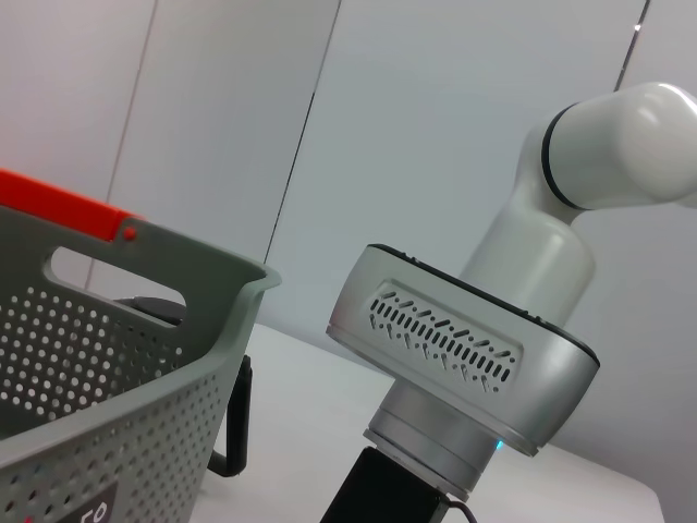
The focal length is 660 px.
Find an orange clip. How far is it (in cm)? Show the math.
Position in the image: (66, 208)
Edges: (57, 223), (68, 190)
Span in pixels = sqrt((68 - 57)^2 + (223 - 190)^2) = 35 px
Actual span ≈ 2.4 cm
Distance from the camera = focal length * actual span / span in pixels = 660 * 2.4 / 35 = 45.3 cm
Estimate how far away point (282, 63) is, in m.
0.893
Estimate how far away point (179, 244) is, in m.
0.440
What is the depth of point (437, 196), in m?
0.918
